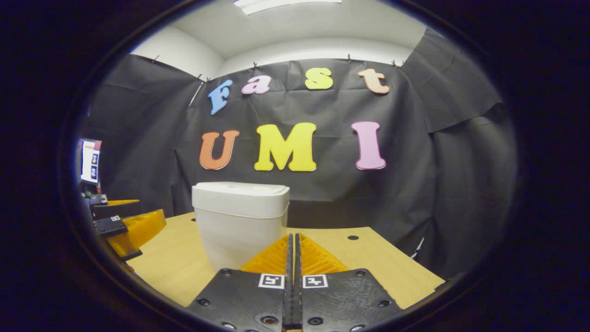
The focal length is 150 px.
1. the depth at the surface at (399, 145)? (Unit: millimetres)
633 mm.
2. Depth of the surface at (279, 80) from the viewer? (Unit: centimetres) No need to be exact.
86 cm.
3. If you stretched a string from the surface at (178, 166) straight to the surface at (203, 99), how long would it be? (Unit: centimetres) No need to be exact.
69 cm.
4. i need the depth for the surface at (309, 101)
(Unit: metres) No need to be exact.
0.80 m.
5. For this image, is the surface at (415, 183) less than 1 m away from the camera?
Yes.
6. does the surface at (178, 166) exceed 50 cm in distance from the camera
Yes.
